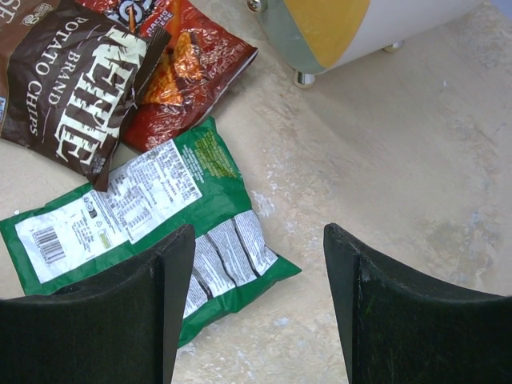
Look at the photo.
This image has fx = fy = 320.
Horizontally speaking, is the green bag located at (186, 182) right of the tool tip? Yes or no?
No
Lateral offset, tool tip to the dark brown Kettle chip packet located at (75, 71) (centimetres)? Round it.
Left 18 cm
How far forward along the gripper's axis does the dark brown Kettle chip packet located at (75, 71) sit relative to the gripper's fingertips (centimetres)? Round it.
20 cm
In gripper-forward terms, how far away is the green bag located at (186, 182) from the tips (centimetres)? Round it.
12 cm
